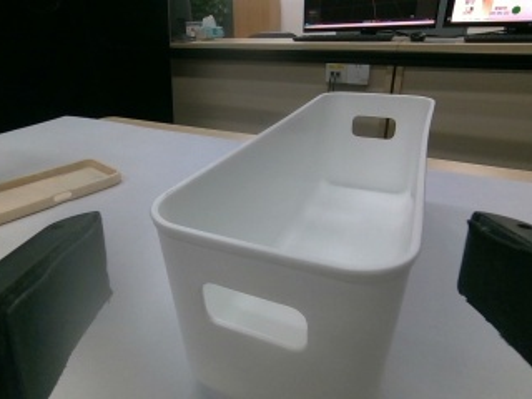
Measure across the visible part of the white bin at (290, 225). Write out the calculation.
Physical span ≈ 8.8 cm
Opposite edges: (158, 231), (416, 255)
Span in pixels = √((416 − 158)² + (255 − 231)²) = 259 px
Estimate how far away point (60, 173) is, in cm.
43.1
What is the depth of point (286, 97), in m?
1.607
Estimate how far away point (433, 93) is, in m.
1.359
